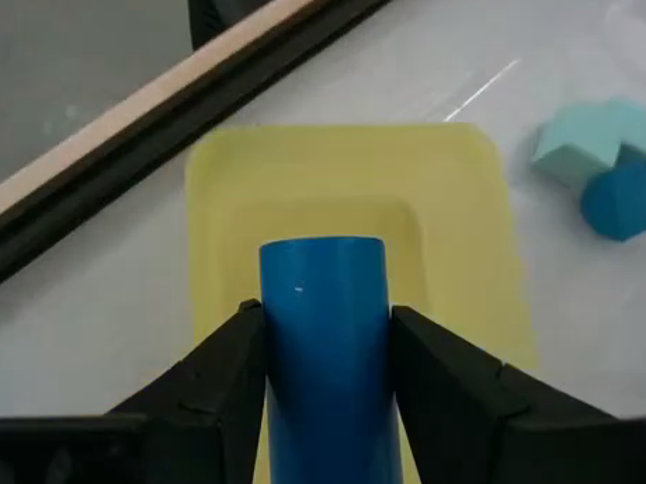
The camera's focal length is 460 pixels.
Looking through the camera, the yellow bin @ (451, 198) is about 26 centimetres away.
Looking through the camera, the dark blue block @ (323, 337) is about 9 centimetres away.
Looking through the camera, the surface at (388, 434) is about 10 centimetres away.
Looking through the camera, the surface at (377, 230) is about 25 centimetres away.
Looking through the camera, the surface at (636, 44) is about 31 centimetres away.
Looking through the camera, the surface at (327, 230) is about 24 centimetres away.
